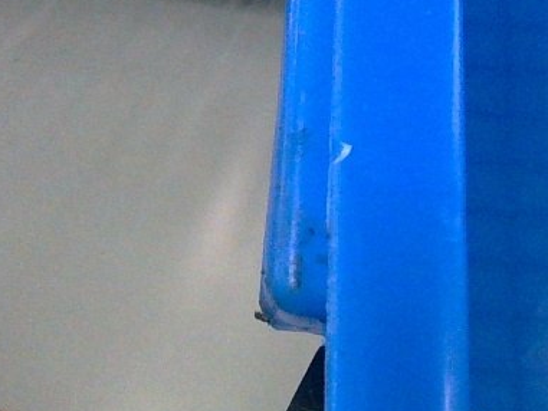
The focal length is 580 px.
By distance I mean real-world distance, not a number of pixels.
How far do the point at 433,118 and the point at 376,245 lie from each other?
0.017 meters

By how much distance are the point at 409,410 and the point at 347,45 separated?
0.043 m

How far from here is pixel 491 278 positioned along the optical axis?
0.222 meters

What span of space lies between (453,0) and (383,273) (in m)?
0.036

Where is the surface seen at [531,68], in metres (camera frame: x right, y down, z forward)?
(0.111, -0.059, 0.246)

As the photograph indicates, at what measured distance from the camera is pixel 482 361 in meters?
0.213

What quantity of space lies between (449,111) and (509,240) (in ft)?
0.578

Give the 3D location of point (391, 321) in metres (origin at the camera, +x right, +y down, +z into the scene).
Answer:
(0.013, 0.013, 0.062)

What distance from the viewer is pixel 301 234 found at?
7.9cm

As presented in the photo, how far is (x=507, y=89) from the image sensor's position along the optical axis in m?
0.244

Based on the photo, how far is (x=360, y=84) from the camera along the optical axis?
69mm

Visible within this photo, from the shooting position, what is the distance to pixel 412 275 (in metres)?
0.063

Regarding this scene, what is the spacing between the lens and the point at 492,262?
0.223 meters

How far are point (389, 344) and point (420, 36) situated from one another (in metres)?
0.037

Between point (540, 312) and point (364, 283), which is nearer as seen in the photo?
point (364, 283)

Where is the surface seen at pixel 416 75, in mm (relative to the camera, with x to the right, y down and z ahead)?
(17, -16, 69)

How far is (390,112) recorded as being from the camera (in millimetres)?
68

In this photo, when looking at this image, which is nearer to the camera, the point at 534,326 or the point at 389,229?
the point at 389,229

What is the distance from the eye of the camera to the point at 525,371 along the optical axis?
0.211 meters

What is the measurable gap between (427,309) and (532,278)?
0.594ft
